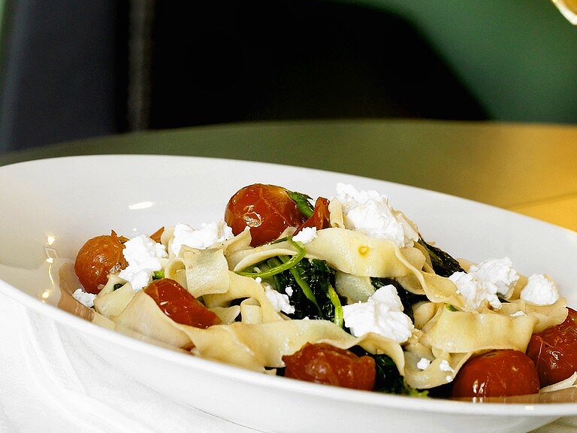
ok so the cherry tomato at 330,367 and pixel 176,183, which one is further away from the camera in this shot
pixel 176,183
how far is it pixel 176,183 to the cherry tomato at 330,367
about 17.1 centimeters
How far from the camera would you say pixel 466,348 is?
about 50.5 centimeters
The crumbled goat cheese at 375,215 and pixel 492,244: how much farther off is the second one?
about 8.9 centimeters
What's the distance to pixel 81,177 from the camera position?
about 60.4 centimeters
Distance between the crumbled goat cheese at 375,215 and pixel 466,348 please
about 6.0 centimeters
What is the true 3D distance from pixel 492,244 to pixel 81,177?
about 15.4 centimeters
